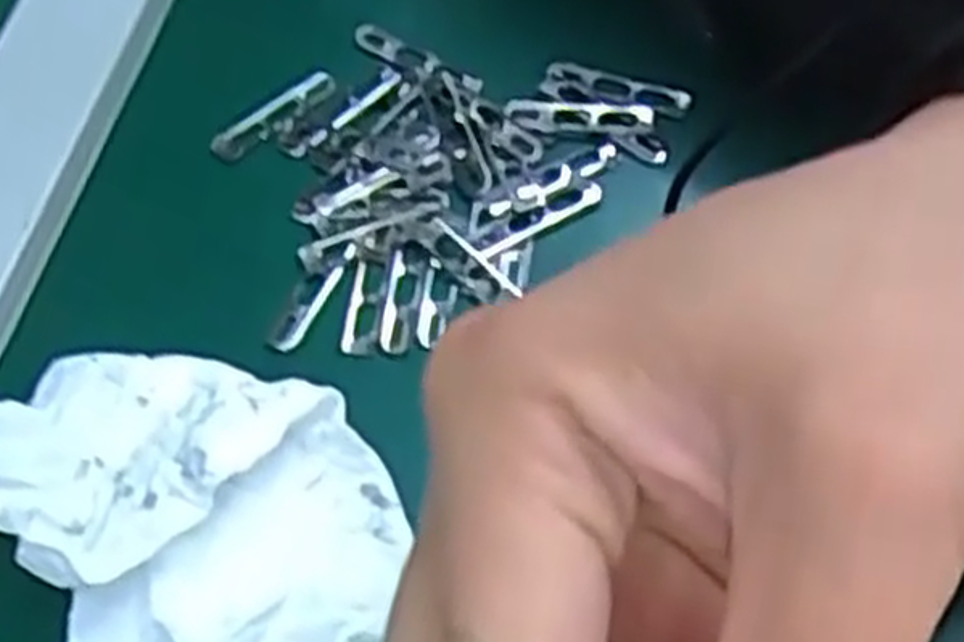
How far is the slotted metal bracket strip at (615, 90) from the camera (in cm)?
38.2
